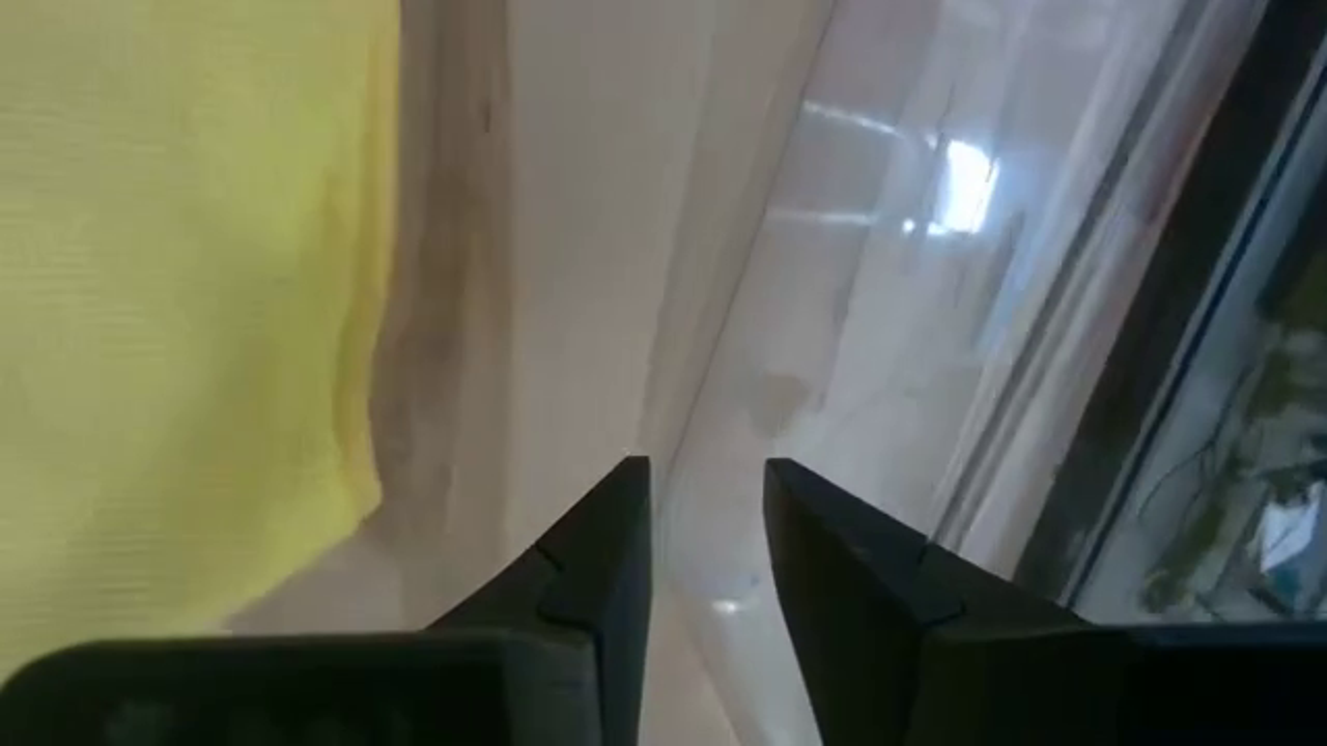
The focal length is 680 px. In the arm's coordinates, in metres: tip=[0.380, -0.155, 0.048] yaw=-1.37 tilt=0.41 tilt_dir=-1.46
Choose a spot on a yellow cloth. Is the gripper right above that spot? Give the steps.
Yellow cloth: pixel (200, 110)
Where the gripper would land: (607, 365)
Error right in the picture ≈ -0.069 m
Error up in the picture ≈ 0.056 m
Picture right, in the arm's axes = (cos(yaw), sin(yaw)) = (cos(-1.37), sin(-1.37)) = (0.199, -0.980)
Picture up, in the arm's axes = (-sin(yaw), cos(yaw)) = (0.980, 0.199)
Move = error right × picture right + error up × picture up = -0.069 × (0.199, -0.980) + 0.056 × (0.980, 0.199) = (0.041, 0.079) m
Target = tip + move = (0.380, -0.155) + (0.041, 0.079) = (0.421, -0.076) m
Length of the move = √(0.041² + 0.079²) = 0.089 m
Lined up (within 0.02 m)? 0.089 ≥ 0.02, so no
